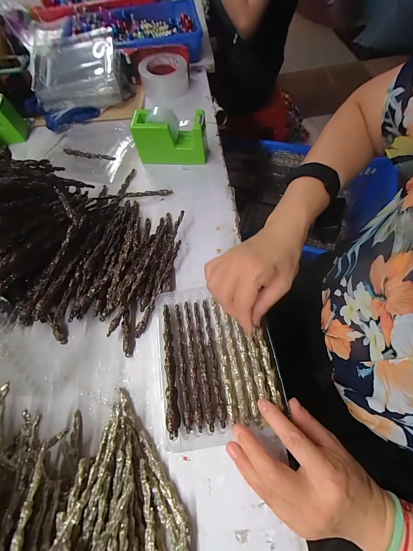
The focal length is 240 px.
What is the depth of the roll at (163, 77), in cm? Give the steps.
Edges: (139, 77), (188, 77)
Physical size: about 11.5 cm
Size in the image = 188 - 139 = 49 px
Distance = focal length * physical size / size in the image = 240 * 11.5 / 49 = 56.3 cm
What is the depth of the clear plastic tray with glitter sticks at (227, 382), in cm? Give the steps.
Edges: (205, 288), (205, 448)
Physical size: about 19.9 cm
Size in the image = 448 - 288 = 160 px
Distance = focal length * physical size / size in the image = 240 * 19.9 / 160 = 29.9 cm
